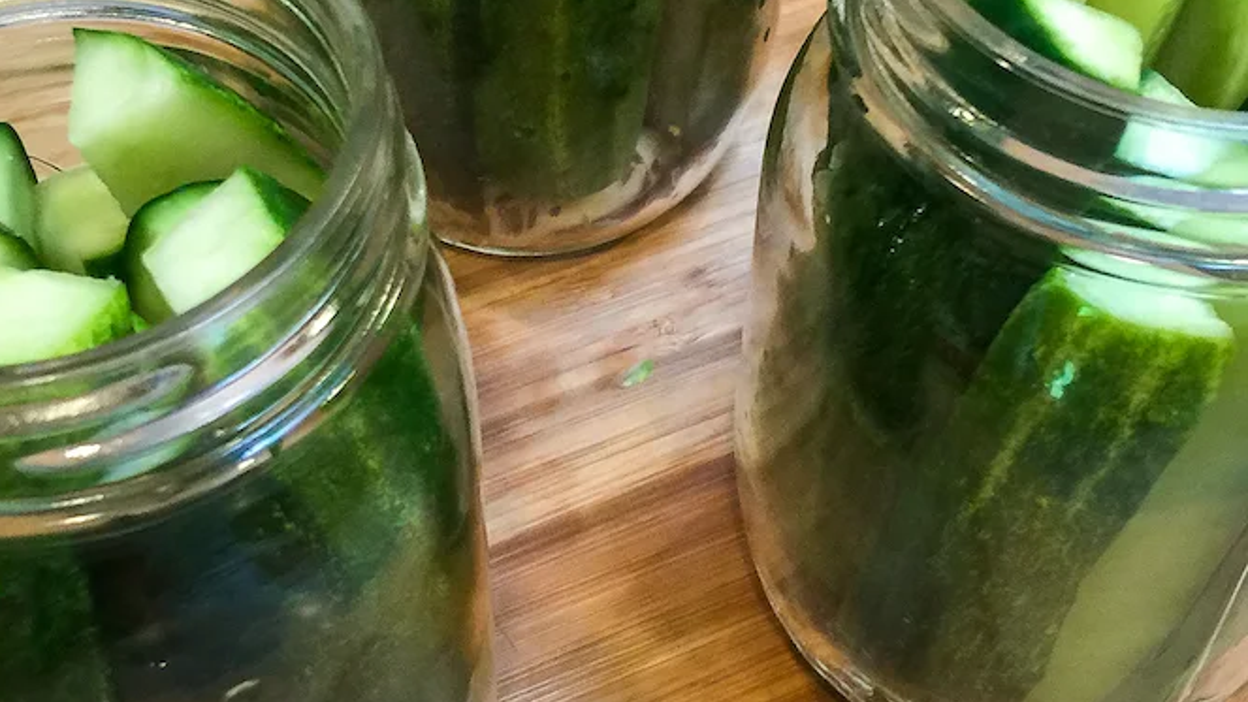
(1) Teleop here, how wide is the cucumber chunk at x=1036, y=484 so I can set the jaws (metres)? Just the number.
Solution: 0.027
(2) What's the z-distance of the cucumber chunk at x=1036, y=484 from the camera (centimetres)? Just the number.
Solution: 37.1
